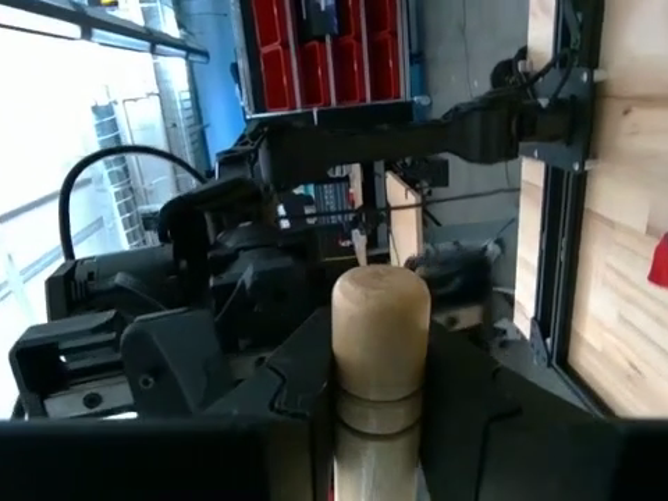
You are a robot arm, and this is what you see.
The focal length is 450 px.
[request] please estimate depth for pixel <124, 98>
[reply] 415.8 centimeters
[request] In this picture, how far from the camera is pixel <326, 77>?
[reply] 447.8 centimeters
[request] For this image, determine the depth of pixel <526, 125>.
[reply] 58.0 centimeters
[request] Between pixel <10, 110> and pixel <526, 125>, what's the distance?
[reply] 337.4 centimeters
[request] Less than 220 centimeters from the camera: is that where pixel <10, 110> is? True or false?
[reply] false
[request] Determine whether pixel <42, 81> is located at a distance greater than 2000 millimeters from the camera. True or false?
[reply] true
